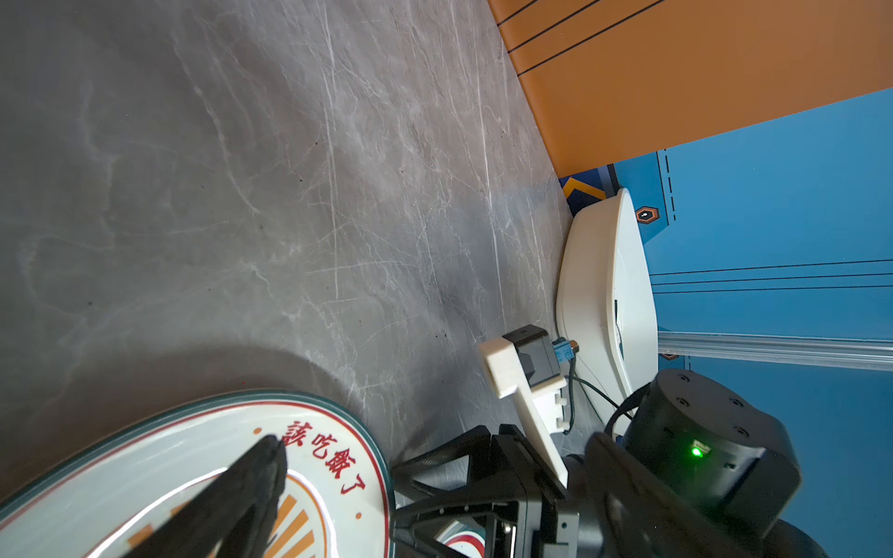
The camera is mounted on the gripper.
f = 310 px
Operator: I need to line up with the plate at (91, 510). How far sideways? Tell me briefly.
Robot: Probably 4.8 in left.
